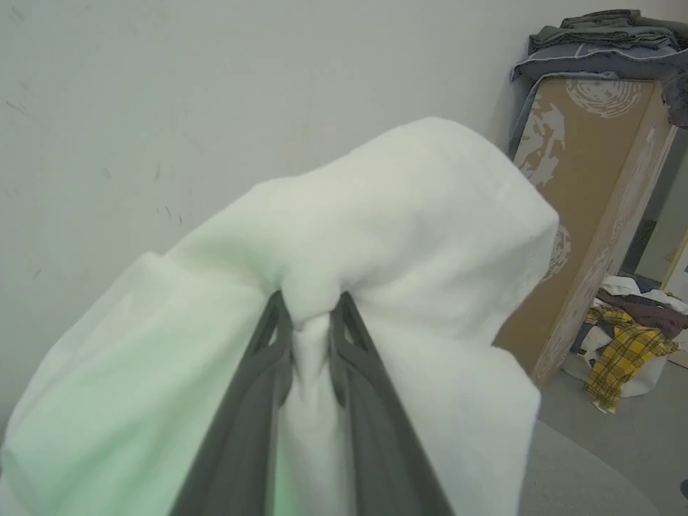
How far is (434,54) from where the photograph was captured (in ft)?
2.243

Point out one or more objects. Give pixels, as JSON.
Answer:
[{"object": "garment", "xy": [417, 208]}, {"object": "tall cardboard box", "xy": [589, 165]}]

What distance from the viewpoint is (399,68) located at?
24.65 inches

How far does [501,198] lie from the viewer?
0.126 m

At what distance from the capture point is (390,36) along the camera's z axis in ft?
1.957

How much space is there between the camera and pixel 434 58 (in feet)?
2.245

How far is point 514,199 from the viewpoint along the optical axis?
12.8 centimetres

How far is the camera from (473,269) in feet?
0.394

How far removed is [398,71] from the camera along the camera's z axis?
626 millimetres
